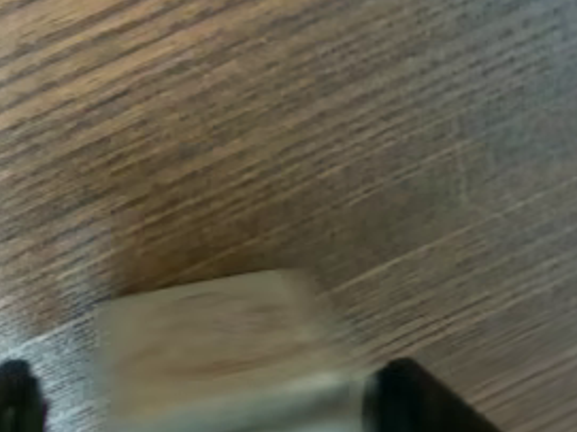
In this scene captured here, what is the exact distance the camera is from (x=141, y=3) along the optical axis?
9.2cm

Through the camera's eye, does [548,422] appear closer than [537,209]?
No

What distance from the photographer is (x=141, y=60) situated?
0.10 meters

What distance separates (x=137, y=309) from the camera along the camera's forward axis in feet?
0.35

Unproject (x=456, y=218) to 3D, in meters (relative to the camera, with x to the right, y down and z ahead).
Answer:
(0.027, 0.000, 0.119)

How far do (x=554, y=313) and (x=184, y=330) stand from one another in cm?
7.1

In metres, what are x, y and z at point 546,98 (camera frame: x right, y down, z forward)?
(0.041, -0.019, 0.114)

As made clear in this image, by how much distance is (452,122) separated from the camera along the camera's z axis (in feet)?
0.37

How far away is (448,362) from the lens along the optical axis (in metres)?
0.13

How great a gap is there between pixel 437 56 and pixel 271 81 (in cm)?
2.6

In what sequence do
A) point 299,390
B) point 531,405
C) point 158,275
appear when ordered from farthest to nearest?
1. point 531,405
2. point 158,275
3. point 299,390

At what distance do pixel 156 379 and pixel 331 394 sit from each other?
0.02 metres

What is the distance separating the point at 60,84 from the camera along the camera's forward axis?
0.305ft

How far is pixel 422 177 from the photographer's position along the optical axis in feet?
0.37

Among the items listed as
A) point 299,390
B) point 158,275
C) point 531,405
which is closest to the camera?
point 299,390

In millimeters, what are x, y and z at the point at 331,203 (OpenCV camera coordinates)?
(6, -2, 111)

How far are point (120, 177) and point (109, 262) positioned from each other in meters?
0.01

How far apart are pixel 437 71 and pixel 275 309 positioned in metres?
0.04

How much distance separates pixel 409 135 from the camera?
4.35 inches

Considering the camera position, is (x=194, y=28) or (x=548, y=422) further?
(x=548, y=422)

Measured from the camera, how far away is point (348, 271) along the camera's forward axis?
0.12 meters

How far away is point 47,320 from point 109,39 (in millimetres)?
45

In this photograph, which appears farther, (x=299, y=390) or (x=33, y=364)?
(x=33, y=364)
